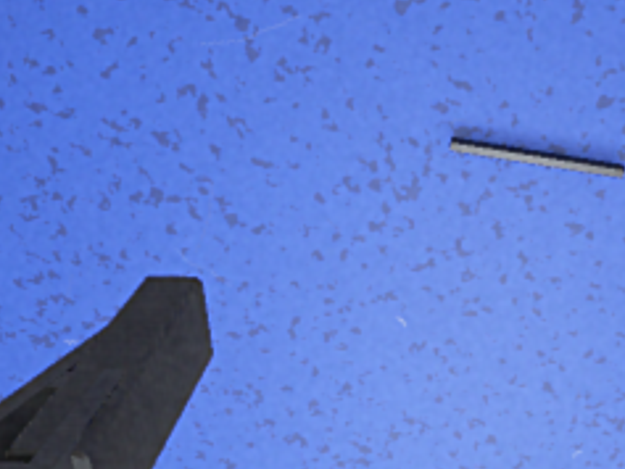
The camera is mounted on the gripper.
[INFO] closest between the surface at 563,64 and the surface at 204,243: the surface at 563,64
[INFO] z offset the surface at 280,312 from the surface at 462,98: 58mm
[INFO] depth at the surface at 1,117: 273mm
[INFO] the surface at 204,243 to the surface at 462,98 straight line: 109mm
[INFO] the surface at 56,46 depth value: 255mm
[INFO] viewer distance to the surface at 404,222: 256mm
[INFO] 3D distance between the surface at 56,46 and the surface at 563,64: 162mm
